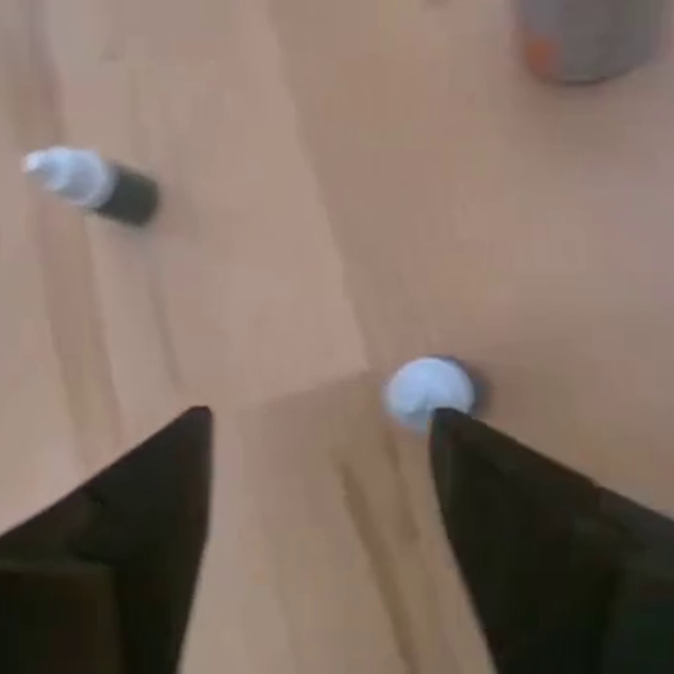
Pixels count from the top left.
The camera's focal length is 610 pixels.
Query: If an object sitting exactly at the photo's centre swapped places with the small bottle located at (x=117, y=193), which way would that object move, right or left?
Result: left
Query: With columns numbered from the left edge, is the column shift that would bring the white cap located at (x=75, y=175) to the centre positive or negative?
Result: positive
